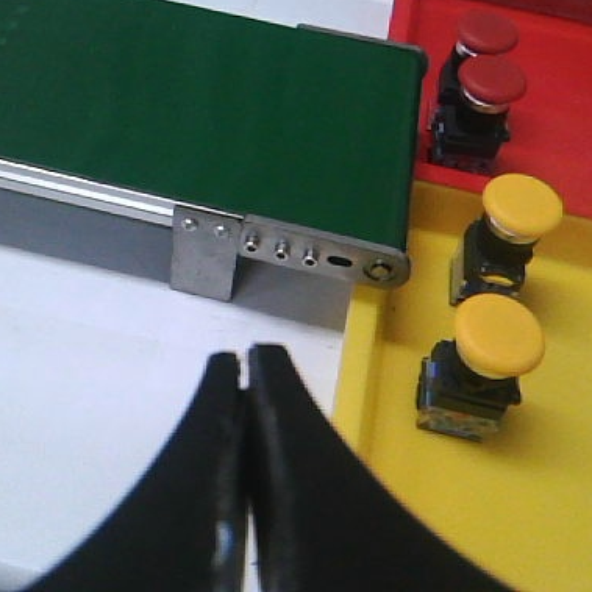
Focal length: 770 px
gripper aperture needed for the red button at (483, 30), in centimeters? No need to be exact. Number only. 3
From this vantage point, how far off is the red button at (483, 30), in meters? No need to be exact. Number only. 0.46
